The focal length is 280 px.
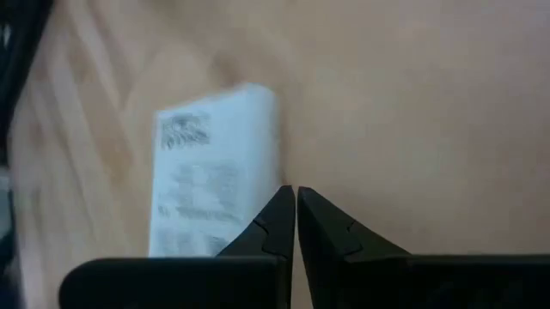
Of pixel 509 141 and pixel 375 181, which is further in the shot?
pixel 375 181

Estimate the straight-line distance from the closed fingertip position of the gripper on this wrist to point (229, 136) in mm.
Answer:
42

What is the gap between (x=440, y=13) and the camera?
10.0 centimetres

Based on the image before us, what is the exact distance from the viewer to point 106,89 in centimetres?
25.7

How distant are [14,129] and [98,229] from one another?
1.146 ft

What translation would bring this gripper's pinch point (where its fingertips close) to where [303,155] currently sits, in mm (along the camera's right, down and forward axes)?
(3, -17, 18)

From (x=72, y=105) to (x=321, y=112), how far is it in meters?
0.303

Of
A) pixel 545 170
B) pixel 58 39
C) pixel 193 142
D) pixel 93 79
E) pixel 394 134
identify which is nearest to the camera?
pixel 545 170

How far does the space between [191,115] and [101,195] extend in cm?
15.5

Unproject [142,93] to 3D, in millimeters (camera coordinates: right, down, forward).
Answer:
(-103, -47, 218)

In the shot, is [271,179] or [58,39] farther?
[58,39]

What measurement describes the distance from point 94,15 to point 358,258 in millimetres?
360

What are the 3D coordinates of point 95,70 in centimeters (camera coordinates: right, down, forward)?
(-17.8, -8.2, 27.7)

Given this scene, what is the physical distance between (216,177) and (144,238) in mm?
108

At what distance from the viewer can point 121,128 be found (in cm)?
23.1

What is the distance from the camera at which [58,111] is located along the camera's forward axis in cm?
32.9

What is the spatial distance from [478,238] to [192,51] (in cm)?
18.1

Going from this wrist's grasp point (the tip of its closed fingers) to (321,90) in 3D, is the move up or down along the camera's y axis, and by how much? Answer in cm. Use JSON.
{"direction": "up", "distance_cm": 4.6}

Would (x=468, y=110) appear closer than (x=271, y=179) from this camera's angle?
Yes

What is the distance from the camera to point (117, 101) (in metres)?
0.242

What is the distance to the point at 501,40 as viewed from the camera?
89 mm

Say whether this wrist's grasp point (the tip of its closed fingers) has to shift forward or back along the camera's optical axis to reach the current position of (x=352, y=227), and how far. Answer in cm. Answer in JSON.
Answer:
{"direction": "back", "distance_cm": 3.7}

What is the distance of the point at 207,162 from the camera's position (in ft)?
0.418

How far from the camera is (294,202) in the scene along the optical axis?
90 millimetres

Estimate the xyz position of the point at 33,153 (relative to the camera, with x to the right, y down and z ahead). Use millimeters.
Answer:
(-321, 1, 370)

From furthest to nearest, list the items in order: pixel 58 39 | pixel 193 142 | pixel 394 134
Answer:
pixel 58 39 → pixel 193 142 → pixel 394 134

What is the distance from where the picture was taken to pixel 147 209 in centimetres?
19.6
